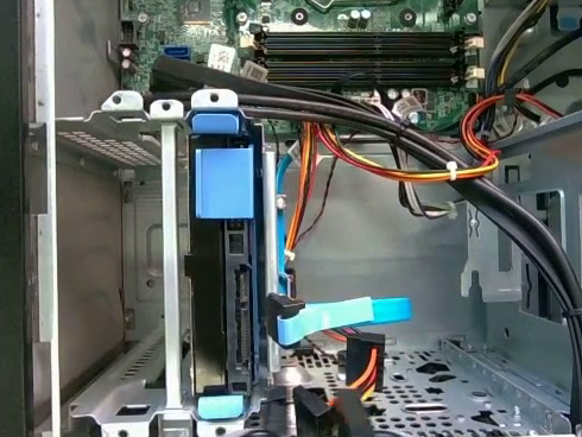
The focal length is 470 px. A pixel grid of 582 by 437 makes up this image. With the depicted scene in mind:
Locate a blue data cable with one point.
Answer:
(340,316)

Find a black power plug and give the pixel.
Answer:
[366,360]

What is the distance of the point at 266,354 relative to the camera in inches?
7.34

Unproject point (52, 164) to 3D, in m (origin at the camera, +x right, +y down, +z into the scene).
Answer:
(-0.083, -0.019, 0.162)

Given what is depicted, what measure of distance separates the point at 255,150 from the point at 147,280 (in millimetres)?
177

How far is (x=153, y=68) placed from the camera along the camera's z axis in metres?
0.258

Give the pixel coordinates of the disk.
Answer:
(225, 289)

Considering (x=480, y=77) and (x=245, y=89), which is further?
(x=480, y=77)

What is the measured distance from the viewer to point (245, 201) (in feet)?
0.575

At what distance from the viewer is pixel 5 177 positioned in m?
0.155

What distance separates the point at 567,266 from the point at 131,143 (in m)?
0.210

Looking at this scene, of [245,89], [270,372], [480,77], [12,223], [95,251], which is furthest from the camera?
[480,77]

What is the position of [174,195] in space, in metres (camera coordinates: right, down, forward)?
(-0.044, -0.009, 0.177)

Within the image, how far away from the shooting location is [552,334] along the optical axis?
0.816ft

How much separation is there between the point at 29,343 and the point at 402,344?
0.813 ft

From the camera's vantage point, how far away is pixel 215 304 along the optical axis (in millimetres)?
178

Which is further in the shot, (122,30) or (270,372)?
(122,30)

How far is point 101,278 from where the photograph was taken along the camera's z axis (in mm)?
273

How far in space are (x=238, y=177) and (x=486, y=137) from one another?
203 millimetres

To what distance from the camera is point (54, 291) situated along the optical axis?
0.161m
